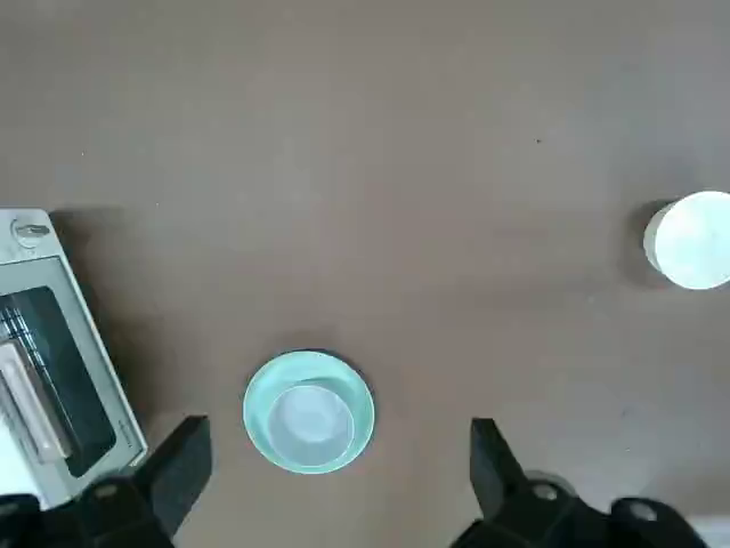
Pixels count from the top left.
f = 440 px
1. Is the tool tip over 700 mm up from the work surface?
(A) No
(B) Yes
A
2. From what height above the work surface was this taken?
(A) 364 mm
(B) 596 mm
B
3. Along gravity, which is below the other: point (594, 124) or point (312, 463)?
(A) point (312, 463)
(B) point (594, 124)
B
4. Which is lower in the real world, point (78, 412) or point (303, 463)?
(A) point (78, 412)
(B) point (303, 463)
B
